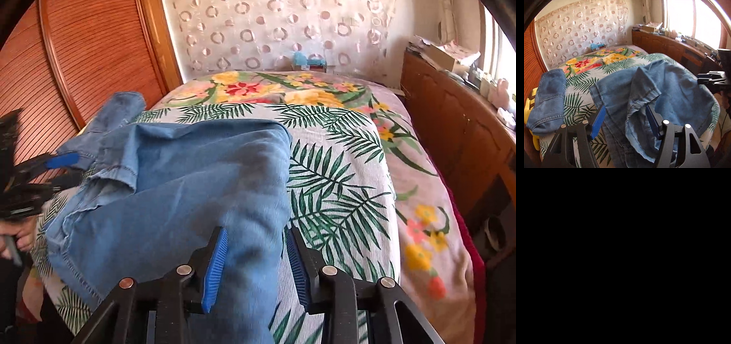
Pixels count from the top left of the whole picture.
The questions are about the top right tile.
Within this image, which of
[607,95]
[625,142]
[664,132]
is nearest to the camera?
[664,132]

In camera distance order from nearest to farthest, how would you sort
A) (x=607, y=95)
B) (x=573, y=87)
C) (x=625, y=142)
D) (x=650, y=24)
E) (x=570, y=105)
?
(x=625, y=142) → (x=607, y=95) → (x=570, y=105) → (x=573, y=87) → (x=650, y=24)

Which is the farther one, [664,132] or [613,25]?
[613,25]

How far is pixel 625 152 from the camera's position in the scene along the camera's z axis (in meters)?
0.096

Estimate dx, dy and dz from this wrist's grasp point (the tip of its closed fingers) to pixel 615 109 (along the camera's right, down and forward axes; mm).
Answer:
(-18, 7, 14)

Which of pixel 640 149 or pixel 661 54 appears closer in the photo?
pixel 640 149

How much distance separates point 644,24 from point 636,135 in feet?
7.445

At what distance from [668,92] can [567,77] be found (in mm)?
880

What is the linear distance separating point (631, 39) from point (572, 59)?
158.7cm

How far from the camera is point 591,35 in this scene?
4.617ft

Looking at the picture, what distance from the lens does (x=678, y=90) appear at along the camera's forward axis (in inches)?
6.75

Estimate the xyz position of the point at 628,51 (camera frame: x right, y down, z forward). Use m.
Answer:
(0.041, -0.524, 1.089)

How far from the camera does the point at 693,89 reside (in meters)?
0.160

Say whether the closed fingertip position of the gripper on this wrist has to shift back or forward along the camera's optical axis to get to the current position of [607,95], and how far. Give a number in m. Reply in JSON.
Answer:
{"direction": "forward", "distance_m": 0.024}

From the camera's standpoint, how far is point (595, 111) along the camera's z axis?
17.9cm

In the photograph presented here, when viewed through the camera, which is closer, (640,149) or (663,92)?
(640,149)

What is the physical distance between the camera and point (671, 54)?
3.721 ft

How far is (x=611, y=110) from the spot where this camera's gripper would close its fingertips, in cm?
3.0

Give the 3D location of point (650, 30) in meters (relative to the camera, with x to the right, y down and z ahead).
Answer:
(0.514, -1.193, 1.317)

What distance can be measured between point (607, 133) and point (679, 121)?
141 mm

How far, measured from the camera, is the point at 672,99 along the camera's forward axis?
158 mm

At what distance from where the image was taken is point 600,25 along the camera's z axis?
1340 millimetres

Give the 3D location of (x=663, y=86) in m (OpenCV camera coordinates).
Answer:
(0.092, -0.001, 0.179)

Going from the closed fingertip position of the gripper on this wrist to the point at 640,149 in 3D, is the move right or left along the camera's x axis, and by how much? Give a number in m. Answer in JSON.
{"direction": "right", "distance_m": 0.022}

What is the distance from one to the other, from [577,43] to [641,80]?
187.5 cm

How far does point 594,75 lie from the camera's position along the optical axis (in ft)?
0.903
